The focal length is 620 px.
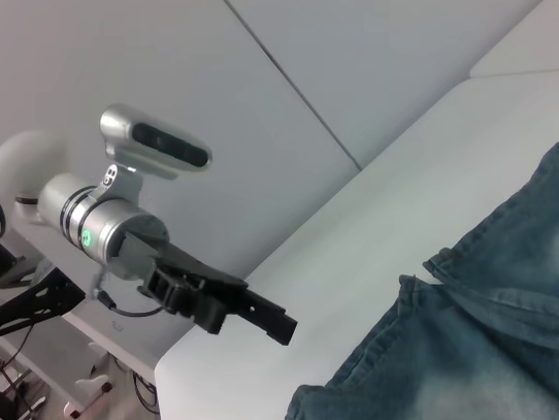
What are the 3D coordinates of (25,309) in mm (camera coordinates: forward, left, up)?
(1737, 691, -270)

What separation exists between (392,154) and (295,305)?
28.4 centimetres

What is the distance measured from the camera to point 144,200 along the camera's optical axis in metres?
0.82

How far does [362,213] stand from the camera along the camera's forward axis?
2.502 ft

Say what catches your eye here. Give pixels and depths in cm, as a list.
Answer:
- shorts (506, 352): 40.8 cm

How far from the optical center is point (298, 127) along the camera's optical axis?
34.09 inches

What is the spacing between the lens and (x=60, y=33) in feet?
2.48

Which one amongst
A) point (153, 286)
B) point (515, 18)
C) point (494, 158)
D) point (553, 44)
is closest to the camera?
point (153, 286)

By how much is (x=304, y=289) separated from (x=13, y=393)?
12.820 feet

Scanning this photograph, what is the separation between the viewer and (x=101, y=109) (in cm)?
78.7

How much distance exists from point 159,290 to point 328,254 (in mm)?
306

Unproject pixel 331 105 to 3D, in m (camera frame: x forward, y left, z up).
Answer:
(0.873, -0.073, 0.146)

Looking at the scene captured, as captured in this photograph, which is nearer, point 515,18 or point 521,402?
point 521,402

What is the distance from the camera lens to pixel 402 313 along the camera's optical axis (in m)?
0.50

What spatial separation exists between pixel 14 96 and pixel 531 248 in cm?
59.9

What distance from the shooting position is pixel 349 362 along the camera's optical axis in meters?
0.51

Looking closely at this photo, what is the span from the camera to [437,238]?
1.923 feet

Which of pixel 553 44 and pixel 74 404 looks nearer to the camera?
pixel 553 44
